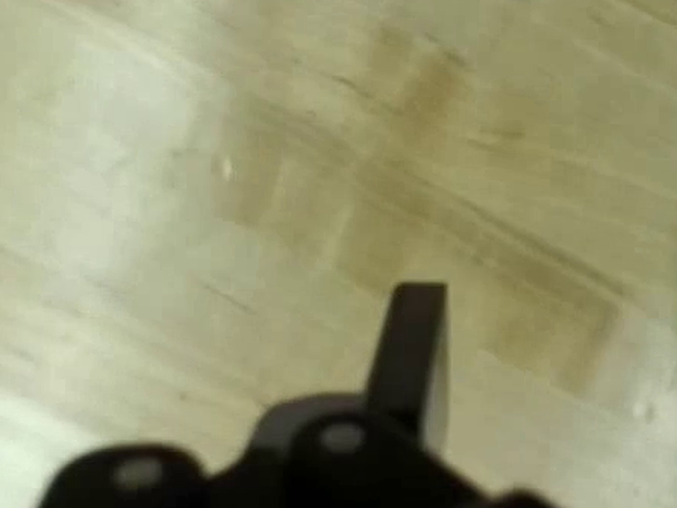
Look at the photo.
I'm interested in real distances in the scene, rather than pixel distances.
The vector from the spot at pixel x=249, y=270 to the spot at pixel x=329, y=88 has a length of 41 mm.
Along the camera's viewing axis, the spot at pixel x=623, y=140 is 225 mm out.
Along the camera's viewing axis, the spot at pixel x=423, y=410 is 126 mm out.
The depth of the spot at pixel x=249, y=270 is 239 mm.
